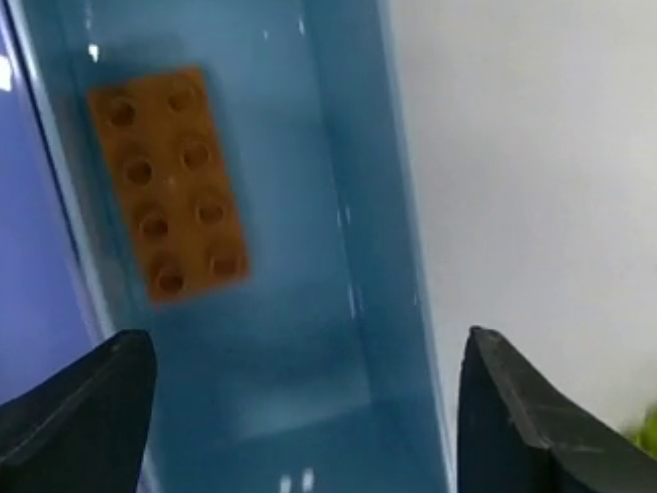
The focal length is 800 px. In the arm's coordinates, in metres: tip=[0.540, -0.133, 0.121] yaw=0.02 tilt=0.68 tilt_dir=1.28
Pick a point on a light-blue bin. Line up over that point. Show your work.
Light-blue bin: at (391, 237)
Where the gripper would land: (217, 255)
Offset right in the picture ≈ 0.039 m
Offset up in the picture ≈ 0.010 m
Picture right, in the arm's axes = (cos(yaw), sin(yaw)) = (cos(0.02), sin(0.02)) = (1.000, 0.020)
Picture up, in the arm's axes = (-sin(yaw), cos(yaw)) = (-0.020, 1.000)
Move = offset right × picture right + offset up × picture up = 0.039 × (1.000, 0.020) + 0.010 × (-0.020, 1.000) = (0.039, 0.011) m
Target = tip + move = (0.540, -0.133) + (0.039, 0.011) = (0.579, -0.122) m
Length of the move = √(0.039² + 0.011²) = 0.041 m
Lined up before moving (within 0.02 m)? 0.041 ≥ 0.02, so no
